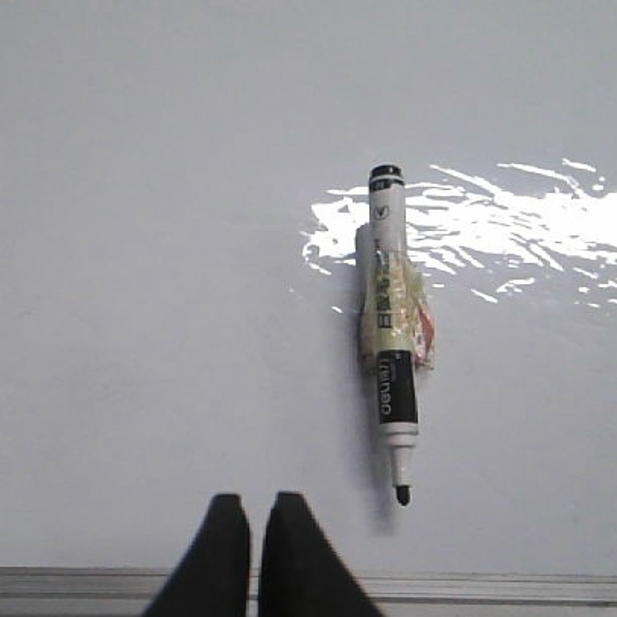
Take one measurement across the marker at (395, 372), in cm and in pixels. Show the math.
Real size ≈ 13.5 cm
Opposite edges: (386, 164), (401, 503)
Size in the image = √((401 - 386)² + (503 - 164)²) = 339 px
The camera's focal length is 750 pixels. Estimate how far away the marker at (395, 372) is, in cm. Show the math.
Distance from the camera = focal length × real size / size in the image = 750 × 13.5 / 339 = 29.9 cm
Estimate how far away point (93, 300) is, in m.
0.317
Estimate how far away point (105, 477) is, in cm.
29.1
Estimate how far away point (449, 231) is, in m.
0.331
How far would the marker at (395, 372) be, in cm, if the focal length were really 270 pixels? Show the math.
Distance from the camera = focal length × real size / size in the image = 270 × 13.5 / 339 = 10.8 cm
